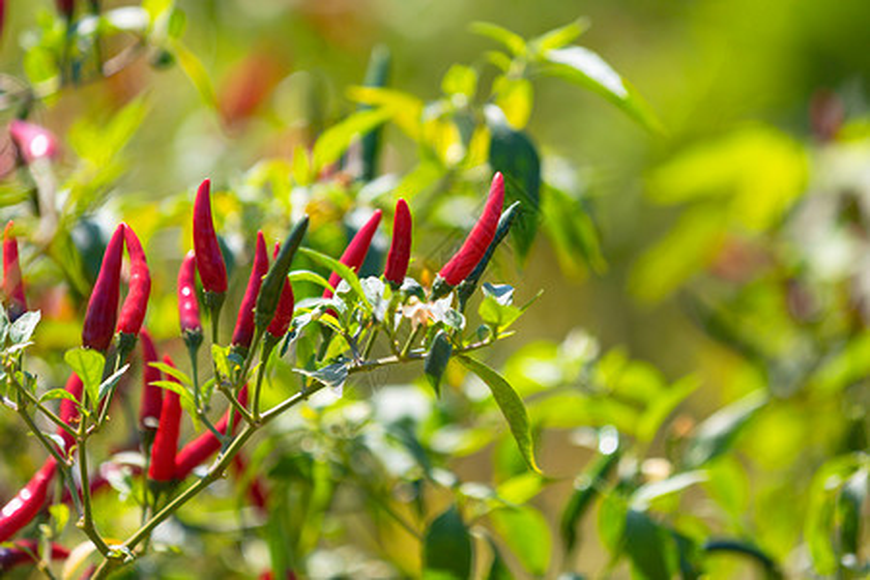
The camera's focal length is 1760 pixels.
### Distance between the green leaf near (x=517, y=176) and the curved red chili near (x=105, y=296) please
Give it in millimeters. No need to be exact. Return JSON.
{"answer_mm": 172}

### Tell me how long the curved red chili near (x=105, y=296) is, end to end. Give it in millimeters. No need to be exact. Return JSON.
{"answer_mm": 41}

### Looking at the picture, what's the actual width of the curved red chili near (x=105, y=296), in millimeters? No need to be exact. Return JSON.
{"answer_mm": 8}

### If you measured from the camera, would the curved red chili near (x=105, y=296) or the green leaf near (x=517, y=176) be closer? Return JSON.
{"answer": "curved red chili"}

